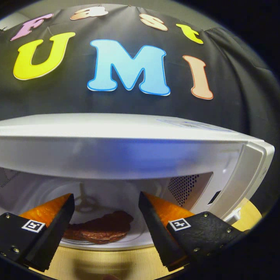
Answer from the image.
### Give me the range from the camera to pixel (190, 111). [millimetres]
538 millimetres

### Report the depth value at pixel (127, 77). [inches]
17.6 inches

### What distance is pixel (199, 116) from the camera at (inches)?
21.7 inches

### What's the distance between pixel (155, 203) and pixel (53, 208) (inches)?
4.0 inches

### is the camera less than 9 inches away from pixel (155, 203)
yep

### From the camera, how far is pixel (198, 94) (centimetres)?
53.2 centimetres

